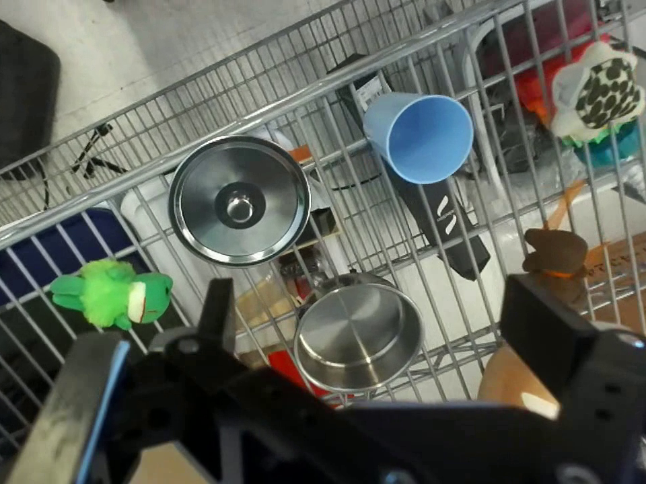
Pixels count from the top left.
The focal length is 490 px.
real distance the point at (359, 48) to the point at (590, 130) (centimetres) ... 65
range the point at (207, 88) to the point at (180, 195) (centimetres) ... 67
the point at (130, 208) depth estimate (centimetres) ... 74
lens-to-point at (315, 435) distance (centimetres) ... 8
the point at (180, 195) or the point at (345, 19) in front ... point at (180, 195)
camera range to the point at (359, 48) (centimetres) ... 90
